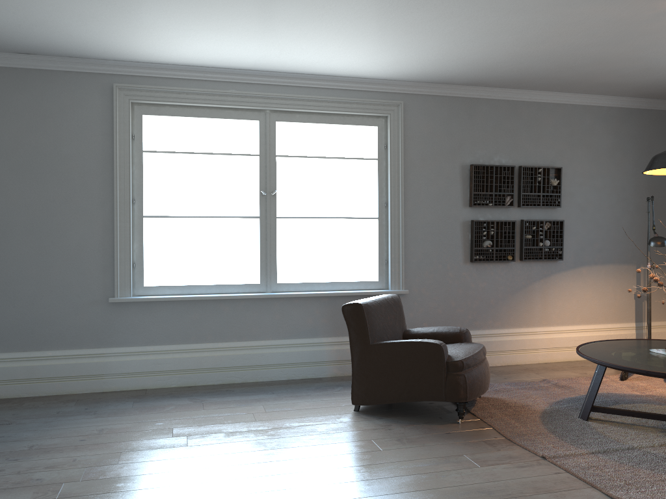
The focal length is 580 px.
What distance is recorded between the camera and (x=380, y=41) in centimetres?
434

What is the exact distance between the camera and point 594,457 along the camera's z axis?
321 centimetres

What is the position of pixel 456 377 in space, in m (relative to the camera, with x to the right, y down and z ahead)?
(0.82, 0.88, 3.83)

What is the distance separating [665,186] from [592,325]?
5.71ft

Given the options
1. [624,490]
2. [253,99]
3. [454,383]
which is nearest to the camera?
[624,490]

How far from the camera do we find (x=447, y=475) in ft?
9.83

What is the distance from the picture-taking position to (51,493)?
281 centimetres

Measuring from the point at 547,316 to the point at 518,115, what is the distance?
6.74 ft

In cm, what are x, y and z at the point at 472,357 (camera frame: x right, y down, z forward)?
(96, 76, 396)

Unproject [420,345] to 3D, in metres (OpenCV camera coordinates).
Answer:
(0.59, 0.68, 3.91)

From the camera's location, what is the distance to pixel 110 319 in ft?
15.8

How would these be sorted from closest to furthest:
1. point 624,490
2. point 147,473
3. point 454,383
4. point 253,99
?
point 624,490 → point 147,473 → point 454,383 → point 253,99

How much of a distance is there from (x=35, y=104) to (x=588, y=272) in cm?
545

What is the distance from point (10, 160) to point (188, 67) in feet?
5.30

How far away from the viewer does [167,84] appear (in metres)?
4.94

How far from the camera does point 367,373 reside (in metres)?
4.08

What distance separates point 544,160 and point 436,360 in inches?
118

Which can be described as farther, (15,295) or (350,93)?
(350,93)

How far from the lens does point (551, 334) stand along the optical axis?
588 centimetres

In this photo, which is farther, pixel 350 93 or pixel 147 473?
pixel 350 93

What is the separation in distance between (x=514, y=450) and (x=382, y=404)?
997 mm

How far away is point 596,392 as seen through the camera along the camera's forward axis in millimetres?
3847

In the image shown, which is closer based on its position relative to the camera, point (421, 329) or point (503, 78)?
point (421, 329)
